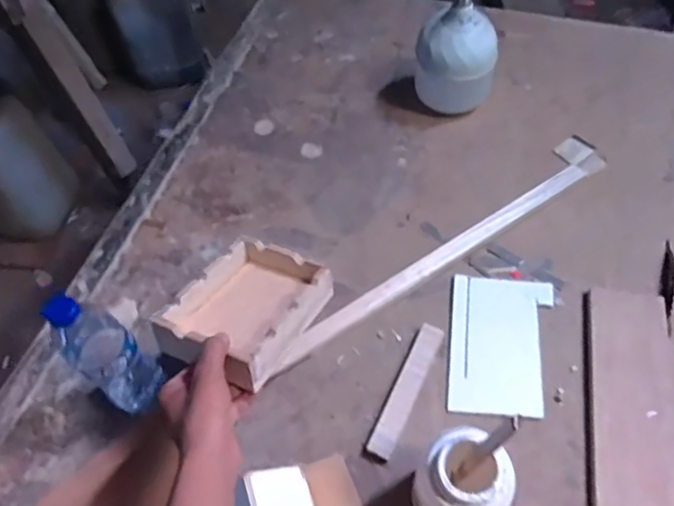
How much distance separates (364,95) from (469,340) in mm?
557

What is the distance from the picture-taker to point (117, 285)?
33.56 inches

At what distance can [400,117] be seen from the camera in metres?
1.054

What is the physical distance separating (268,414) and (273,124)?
535 mm

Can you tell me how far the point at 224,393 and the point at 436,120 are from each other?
703 mm

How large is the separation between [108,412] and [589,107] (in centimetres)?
93.5

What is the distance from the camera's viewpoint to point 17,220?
191.4cm

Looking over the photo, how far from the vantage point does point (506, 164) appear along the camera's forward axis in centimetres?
97.7

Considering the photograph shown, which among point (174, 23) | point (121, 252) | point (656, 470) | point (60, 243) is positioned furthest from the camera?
point (174, 23)

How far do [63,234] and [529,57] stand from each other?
65.90 inches

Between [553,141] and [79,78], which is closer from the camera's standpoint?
[553,141]

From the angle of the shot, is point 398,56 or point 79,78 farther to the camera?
point 79,78

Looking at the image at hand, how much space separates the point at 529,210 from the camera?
2.849 ft

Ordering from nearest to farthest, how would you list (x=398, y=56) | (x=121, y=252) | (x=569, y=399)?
(x=569, y=399)
(x=121, y=252)
(x=398, y=56)

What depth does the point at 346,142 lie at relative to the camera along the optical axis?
3.275 ft

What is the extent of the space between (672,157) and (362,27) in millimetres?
676

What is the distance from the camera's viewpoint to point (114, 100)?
7.188ft

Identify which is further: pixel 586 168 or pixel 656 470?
pixel 586 168

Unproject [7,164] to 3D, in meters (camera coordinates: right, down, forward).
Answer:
(-1.035, -0.280, 1.802)

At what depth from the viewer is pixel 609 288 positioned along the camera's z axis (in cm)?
78.6

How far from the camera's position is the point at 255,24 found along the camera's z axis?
1.244m

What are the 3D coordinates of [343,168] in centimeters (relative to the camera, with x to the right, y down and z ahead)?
(1.3, -14.8, 96.8)

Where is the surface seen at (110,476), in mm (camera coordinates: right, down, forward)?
(-282, 278, 707)
